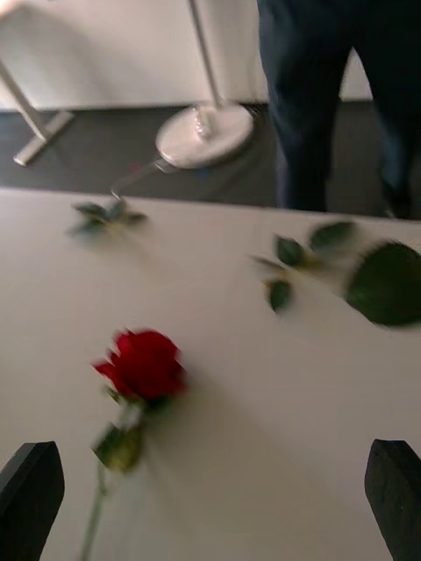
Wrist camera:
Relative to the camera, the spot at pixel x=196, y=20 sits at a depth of 63.2 in.
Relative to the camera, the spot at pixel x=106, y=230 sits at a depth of 21.3 in.
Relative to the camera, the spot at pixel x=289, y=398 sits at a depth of 12.7 in.
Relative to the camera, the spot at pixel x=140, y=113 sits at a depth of 92.5 in.
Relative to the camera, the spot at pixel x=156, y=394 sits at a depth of 12.7 in.
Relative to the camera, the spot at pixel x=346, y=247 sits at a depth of 15.7 in.
